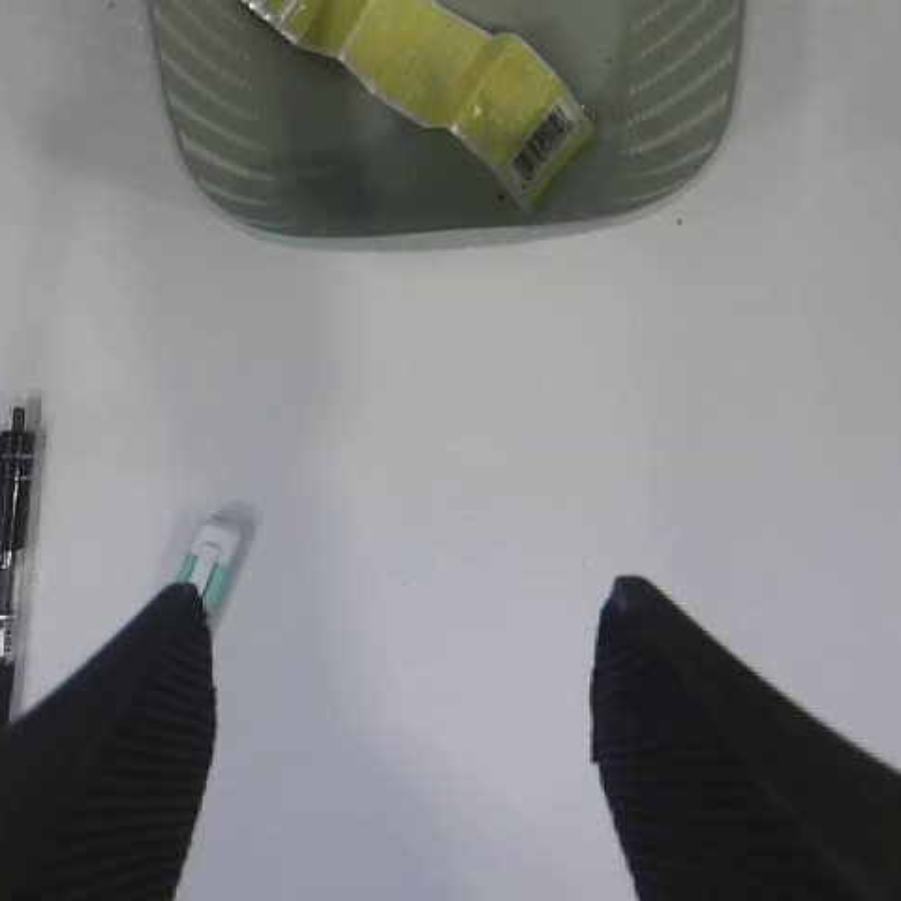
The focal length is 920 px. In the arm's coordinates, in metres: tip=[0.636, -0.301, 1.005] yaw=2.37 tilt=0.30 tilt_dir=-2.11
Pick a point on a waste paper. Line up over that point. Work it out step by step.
Waste paper: at (421, 62)
Where the gripper would land: (425, 406)
Offset right in the picture ~ -0.001 m
Offset up in the picture ~ 0.119 m
Picture right, in the arm's axes = (cos(yaw), sin(yaw)) = (cos(2.37), sin(2.37)) = (-0.717, 0.697)
Picture up, in the arm's axes = (-sin(yaw), cos(yaw)) = (-0.697, -0.717)
Move = offset right * picture right + offset up * picture up = -0.001 * (-0.717, 0.697) + 0.119 * (-0.697, -0.717) = (-0.082, -0.086) m
New position = tip + move = (0.636, -0.301) + (-0.082, -0.086) = (0.554, -0.387) m
Distance to move = sqrt((-0.082)**2 + (-0.086)**2) = 0.119 m
Lined up before moving (within 0.02 m)? 0.119 >= 0.02, so no
